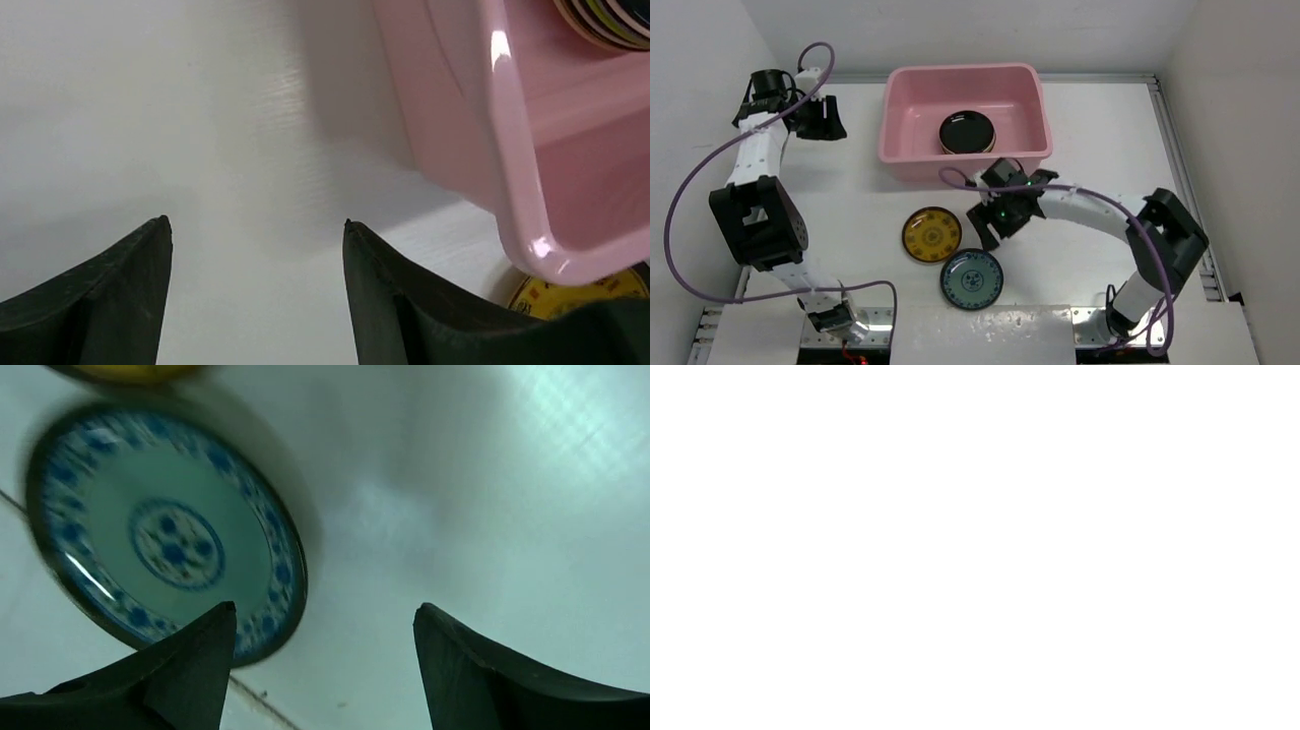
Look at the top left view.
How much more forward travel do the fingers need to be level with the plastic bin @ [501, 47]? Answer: 6.6 cm
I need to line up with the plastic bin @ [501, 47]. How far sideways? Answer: Right by 9.0 cm
